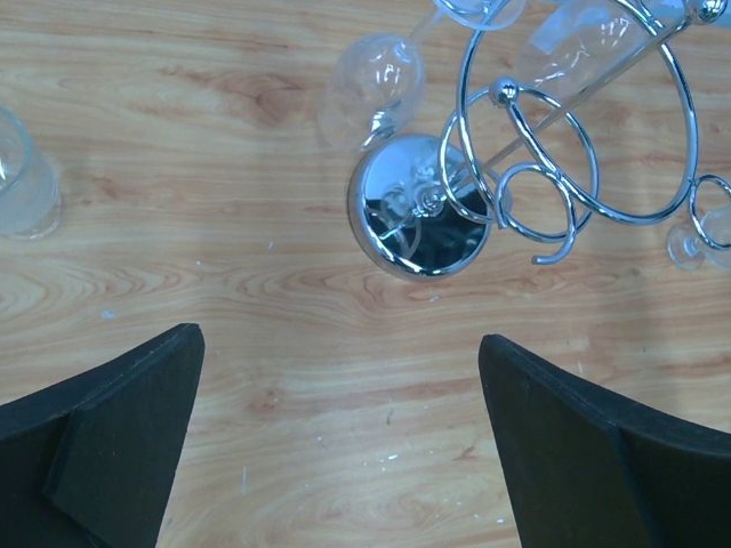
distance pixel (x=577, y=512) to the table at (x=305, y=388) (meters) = 0.354
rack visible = yes
